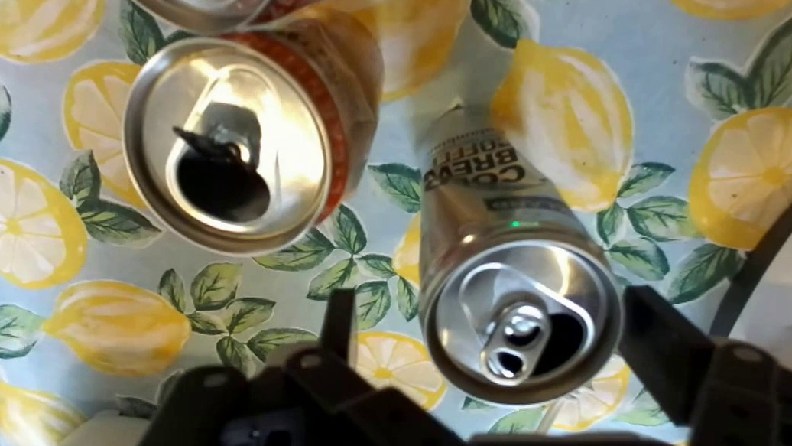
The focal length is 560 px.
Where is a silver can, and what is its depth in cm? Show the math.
Location: (522, 298)
Opposite edges: (420, 317), (568, 209)
Size in pixels = √((568 - 420)² + (317 - 209)²) = 183 px
Physical size ≈ 5.0 cm
Distance = focal length × physical size / size in pixels = 560 × 5.0 / 183 = 15.3 cm
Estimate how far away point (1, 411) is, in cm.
38.6
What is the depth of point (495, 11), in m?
0.258
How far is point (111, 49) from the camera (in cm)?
27.6
